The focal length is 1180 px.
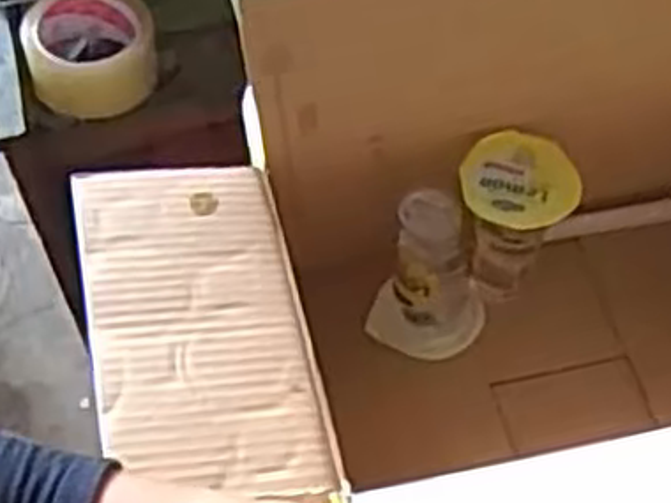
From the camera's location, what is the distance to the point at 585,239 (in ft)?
2.765

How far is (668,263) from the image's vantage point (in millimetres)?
822

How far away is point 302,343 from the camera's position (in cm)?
66.5

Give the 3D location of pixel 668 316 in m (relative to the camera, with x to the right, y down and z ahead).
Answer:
(0.226, 0.044, 0.802)

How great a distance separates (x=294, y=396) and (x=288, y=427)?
0.063 feet

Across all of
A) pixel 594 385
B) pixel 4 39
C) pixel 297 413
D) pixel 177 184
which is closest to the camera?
pixel 297 413

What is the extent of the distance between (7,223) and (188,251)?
3.677 ft

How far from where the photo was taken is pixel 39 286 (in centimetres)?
166.6

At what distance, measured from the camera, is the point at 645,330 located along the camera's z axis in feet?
2.620

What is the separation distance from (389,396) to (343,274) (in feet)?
0.291

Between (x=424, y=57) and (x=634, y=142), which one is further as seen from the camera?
(x=634, y=142)

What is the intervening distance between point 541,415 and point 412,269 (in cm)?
13.9

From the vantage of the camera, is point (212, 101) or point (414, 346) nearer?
point (414, 346)

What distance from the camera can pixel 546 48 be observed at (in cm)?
73.4

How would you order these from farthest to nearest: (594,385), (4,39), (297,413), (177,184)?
(4,39), (594,385), (177,184), (297,413)

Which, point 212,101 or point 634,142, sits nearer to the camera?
point 634,142

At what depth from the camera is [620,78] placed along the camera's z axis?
2.485ft

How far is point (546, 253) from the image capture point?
839 millimetres

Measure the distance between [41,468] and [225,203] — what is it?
1.048 ft

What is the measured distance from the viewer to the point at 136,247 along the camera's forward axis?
26.95 inches

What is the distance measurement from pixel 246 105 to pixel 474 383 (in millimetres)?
261

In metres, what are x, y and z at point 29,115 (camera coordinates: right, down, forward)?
(-0.231, -0.103, 0.886)

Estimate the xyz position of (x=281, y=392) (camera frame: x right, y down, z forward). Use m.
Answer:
(-0.029, 0.077, 0.644)
